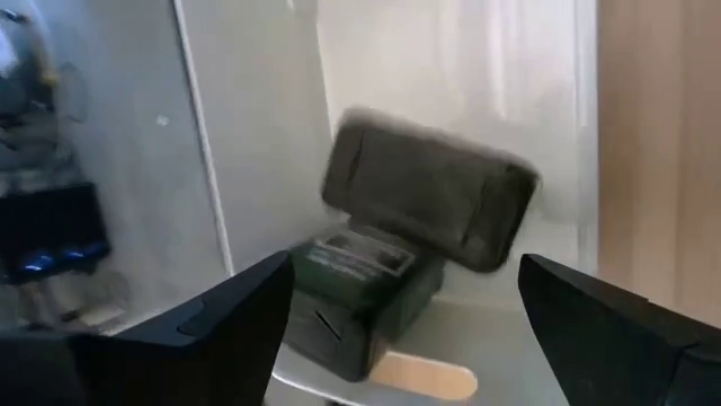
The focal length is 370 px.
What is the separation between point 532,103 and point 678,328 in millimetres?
110

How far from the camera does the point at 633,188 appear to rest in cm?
14.2

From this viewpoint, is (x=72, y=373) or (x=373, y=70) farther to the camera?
(x=373, y=70)

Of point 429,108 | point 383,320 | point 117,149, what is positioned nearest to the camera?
point 383,320

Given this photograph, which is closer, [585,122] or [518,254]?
[585,122]

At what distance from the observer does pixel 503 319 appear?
0.552 feet

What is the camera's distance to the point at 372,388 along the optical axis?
132 millimetres

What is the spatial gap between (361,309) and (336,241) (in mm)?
39

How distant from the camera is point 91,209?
0.384 m

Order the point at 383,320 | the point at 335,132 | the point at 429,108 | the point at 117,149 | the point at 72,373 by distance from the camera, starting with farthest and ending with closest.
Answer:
1. the point at 117,149
2. the point at 335,132
3. the point at 429,108
4. the point at 383,320
5. the point at 72,373

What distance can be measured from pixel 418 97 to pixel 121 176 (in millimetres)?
305

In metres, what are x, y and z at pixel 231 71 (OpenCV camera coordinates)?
(-0.055, -0.057, 0.152)

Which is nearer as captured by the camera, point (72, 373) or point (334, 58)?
point (72, 373)

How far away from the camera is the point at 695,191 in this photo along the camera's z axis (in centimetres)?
13.2

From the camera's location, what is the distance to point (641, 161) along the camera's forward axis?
139mm

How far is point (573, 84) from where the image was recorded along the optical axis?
0.141 m

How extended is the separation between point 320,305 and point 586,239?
0.112 metres

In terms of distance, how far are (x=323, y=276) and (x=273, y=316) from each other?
41mm

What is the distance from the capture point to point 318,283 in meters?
0.125

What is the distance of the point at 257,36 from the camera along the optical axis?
0.539 feet

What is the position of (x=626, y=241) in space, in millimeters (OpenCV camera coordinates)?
(107, 14, 146)

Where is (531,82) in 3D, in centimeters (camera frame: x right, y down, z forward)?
(6.9, -5.1, 14.9)

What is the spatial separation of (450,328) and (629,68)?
126mm
